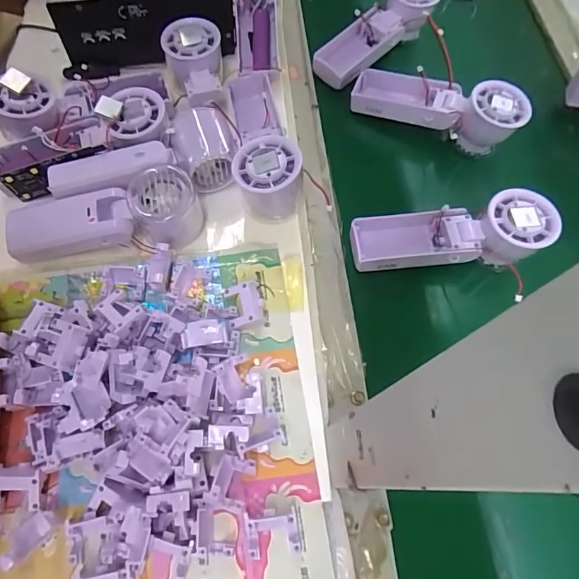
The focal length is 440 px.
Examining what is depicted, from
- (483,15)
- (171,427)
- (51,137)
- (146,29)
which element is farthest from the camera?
(483,15)

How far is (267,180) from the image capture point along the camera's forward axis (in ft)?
1.163

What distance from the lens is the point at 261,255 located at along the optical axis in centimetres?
37.9

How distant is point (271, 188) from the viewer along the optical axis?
35.0 cm

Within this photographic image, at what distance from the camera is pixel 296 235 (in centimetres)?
38.5

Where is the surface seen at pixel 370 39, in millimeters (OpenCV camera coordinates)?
(93, -292, 512)

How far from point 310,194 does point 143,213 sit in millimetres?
160

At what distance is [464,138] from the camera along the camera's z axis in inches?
18.39

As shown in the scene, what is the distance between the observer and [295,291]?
1.218ft

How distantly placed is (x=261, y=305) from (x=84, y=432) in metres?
0.161

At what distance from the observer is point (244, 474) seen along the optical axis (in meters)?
0.315

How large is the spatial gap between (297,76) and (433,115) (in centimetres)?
15.4

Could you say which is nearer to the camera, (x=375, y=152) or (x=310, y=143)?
(x=310, y=143)

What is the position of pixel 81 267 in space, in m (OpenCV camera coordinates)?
(-0.185, -0.020, 0.369)

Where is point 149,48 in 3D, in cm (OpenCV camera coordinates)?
(-15.2, -26.2, 45.1)

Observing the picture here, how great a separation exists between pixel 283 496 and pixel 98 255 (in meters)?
0.251

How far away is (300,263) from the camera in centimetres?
37.9

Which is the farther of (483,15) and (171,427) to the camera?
(483,15)

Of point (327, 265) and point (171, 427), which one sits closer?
point (171, 427)

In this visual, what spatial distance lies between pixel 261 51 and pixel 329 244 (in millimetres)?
238

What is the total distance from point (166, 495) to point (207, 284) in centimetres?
16.5

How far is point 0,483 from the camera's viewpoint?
0.285m

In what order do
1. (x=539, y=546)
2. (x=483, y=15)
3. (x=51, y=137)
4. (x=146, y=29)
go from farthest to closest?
(x=483, y=15)
(x=539, y=546)
(x=146, y=29)
(x=51, y=137)
